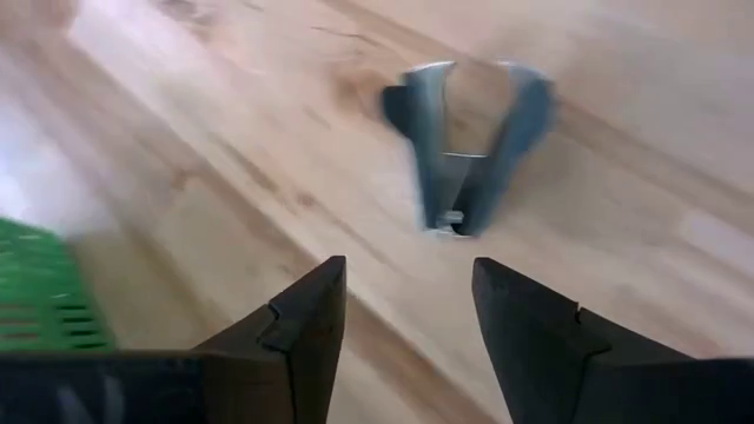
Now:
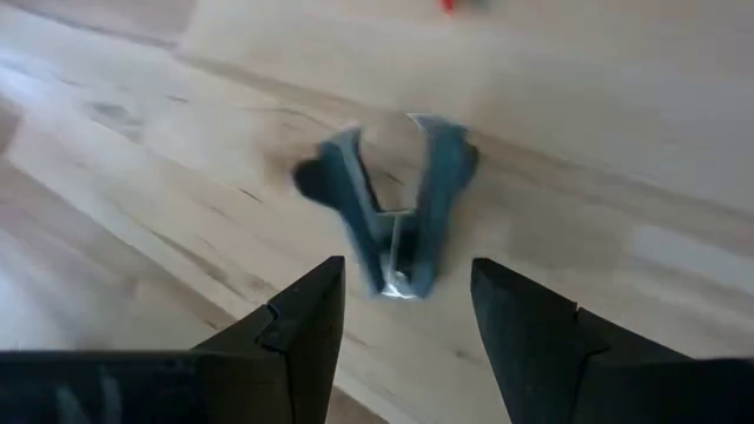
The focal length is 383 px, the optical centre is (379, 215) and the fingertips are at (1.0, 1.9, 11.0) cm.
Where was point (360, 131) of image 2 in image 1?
[450, 66]
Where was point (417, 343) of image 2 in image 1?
[459, 281]
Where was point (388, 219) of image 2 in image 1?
[457, 158]
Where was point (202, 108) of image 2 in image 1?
[275, 20]
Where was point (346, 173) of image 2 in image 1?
[426, 105]
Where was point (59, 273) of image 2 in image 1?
[109, 155]
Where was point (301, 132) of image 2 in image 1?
[373, 61]
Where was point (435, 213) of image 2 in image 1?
[500, 161]
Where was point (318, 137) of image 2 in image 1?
[392, 68]
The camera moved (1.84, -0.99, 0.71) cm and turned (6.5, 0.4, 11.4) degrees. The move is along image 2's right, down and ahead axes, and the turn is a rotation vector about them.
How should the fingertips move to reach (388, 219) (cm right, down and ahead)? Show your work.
Match in image 1: (457, 158)
Lens distortion: small
Without the rotation = (457, 158) rotated by (-6.5, -0.4, -11.4) degrees = (445, 188)
Parallax in x = 445 - 388 = 57 px
Pixels from centre = 445 - 379 = 66 px
Depth = (focal length * move right - pixels from centre * move ahead) / parallax = (383 * 1.84 - 66 * 0.71) / 57 = (704.72 - 46.86) / 57 = 657.86 / 57 = 11.5 cm
Right of the camera = (x - centre x) * depth / focal length = (388 - 379) * 11.5 / 383 = 0.3 cm
Down from the camera = (y - centre y) * depth / focal length = (219 - 215) * 11.5 / 383 = 0.1 cm
Offset = (right, down, depth) - fingertips = (0.3, 0.1, 11.5) - (1.0, 1.9, 11.0) = (-0.7, -1.8, 0.5) cm
If I closed now, would that point be between the fingertips? maybe
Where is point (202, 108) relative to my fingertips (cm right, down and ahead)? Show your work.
Match in image 1: (275, 20)
Lens distortion: small
Without the rotation = (275, 20) rotated by (-6.5, -0.4, -11.4) degrees = (246, 94)
Parallax in x = 246 - 202 = 44 px
Pixels from centre = 246 - 379 = -133 px
Depth = (focal length * move right - pixels from centre * move ahead) / parallax = (383 * 1.84 - (-133) * 0.71) / 44 = (704.72 - (-94.43)) / 44 = 799.15 / 44 = 18.2 cm
Right of the camera = (x - centre x) * depth / focal length = (202 - 379) * 18.2 / 383 = -8.4 cm
Down from the camera = (y - centre y) * depth / focal length = (108 - 215) * 18.2 / 383 = -5.1 cm
Offset = (right, down, depth) - fingertips = (-8.4, -5.1, 18.2) - (1.0, 1.9, 11.0) = (-9.4, -7.0, 7.2) cm
If I closed now, would that point be between the fingertips? no
